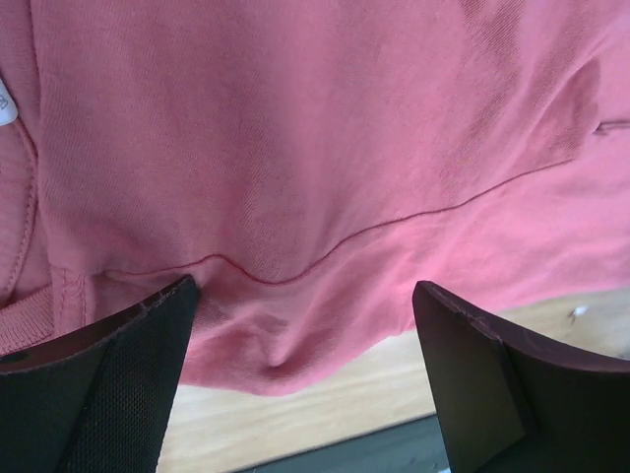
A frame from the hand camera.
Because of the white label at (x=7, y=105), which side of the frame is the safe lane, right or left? right
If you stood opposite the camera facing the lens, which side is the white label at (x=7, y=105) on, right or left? right
